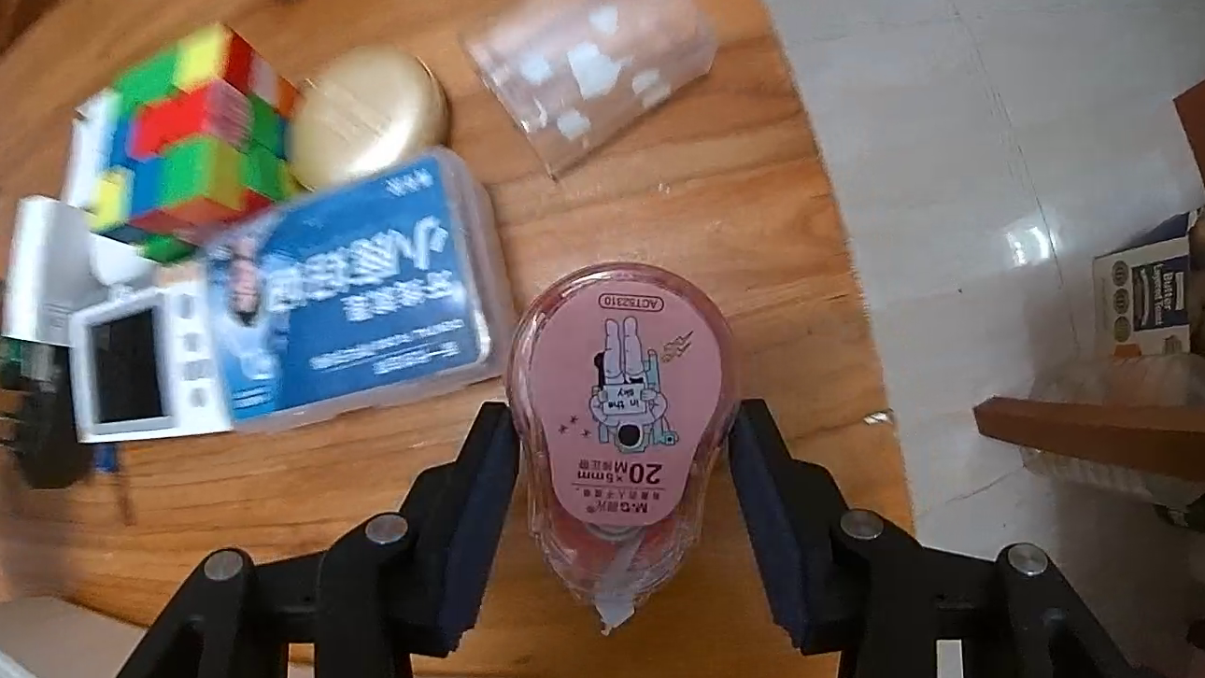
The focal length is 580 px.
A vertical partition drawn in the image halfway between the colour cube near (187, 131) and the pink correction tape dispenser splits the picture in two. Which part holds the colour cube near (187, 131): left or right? Left
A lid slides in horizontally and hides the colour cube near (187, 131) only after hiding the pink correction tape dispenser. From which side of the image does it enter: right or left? Right
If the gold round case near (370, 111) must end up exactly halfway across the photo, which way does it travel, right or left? Right
